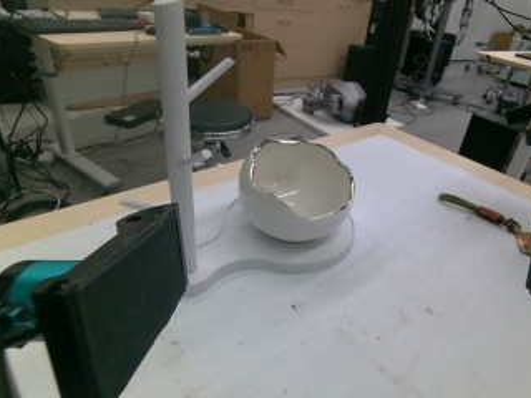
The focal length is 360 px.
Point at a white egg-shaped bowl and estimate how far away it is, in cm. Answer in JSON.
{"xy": [297, 181], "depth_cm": 46.6}
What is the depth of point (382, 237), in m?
0.489
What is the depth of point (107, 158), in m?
1.832
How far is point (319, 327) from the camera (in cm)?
35.2
